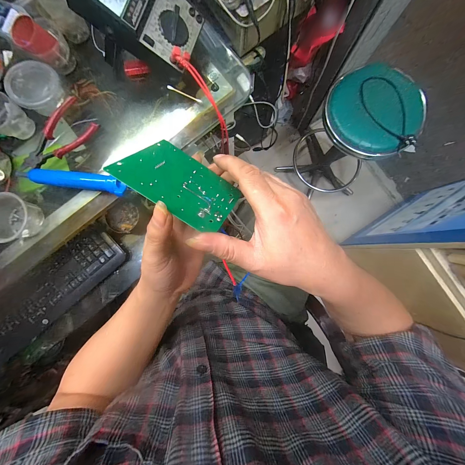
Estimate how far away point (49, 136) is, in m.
0.337
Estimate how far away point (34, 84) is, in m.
0.323
